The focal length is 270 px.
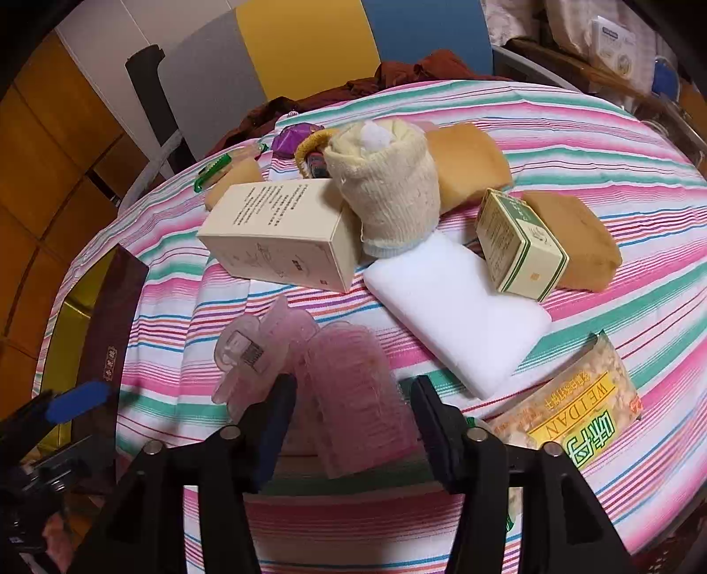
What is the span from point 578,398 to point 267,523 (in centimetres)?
17.5

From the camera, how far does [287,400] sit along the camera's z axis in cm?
9.5

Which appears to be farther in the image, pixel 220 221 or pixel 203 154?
pixel 203 154

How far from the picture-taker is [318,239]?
0.13 meters

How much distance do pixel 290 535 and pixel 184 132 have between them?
1161 millimetres

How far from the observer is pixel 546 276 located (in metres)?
0.10

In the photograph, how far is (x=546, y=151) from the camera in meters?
0.19

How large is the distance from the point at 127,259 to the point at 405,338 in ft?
1.00

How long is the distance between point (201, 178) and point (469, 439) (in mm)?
299

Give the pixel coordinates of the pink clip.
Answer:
[318,379]

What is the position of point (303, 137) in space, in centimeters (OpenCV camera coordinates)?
(-5.2, -18.2, 24.4)

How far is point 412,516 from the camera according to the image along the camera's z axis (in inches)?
4.05

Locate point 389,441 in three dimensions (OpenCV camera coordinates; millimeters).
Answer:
(15, 55, 103)

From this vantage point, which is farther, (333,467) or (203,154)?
(203,154)

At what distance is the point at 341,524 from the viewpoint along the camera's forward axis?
0.11m

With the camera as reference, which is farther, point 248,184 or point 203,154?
point 203,154

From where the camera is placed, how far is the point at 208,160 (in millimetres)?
350

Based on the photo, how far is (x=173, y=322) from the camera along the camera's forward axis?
0.21 m
